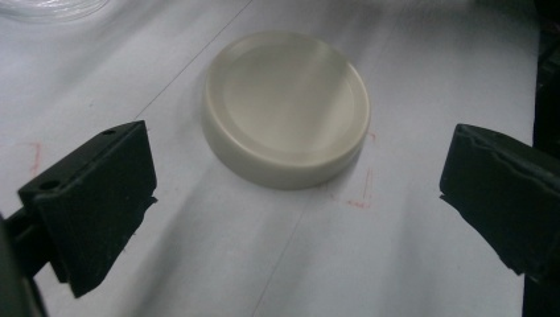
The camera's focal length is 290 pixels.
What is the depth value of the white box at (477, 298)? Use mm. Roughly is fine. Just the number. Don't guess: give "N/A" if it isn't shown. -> N/A
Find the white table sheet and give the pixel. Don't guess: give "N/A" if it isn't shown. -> (408, 263)
